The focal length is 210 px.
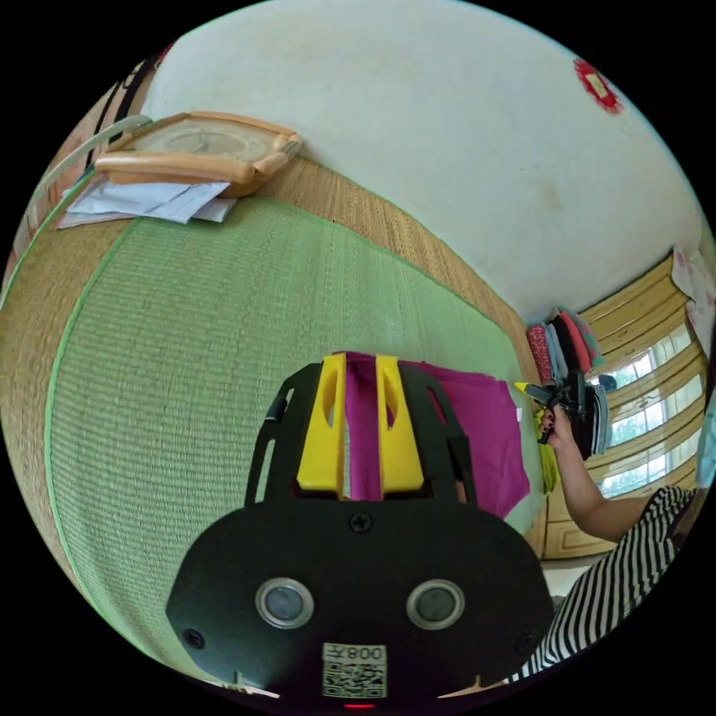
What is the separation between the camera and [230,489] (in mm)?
148

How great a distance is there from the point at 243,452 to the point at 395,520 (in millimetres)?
173

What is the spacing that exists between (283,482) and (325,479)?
0.01 m

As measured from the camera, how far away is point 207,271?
0.20 meters

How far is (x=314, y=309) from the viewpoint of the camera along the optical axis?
26.6 centimetres

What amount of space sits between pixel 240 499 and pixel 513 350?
104.3 centimetres

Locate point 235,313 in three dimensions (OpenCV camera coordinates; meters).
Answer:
(-0.139, -0.057, 0.203)

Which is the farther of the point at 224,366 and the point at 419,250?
the point at 419,250

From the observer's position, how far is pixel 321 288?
284 mm

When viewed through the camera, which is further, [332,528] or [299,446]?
[299,446]

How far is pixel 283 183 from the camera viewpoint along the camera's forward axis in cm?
31.8

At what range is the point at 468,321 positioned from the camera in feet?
1.81

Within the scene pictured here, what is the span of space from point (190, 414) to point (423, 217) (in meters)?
0.81

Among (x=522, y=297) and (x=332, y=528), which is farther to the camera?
(x=522, y=297)

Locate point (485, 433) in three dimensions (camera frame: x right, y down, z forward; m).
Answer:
(0.271, 0.149, 0.396)

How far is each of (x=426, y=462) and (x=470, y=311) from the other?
643 millimetres

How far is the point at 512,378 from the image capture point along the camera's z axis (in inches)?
26.32

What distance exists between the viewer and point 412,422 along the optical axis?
8.3cm

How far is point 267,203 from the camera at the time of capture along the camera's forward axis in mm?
278

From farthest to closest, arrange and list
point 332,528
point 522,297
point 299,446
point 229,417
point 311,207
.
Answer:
point 522,297, point 311,207, point 229,417, point 299,446, point 332,528

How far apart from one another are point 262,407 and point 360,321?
0.599 feet

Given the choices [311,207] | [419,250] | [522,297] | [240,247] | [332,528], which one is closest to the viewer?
[332,528]

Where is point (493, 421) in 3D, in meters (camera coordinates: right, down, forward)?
(0.312, 0.133, 0.426)
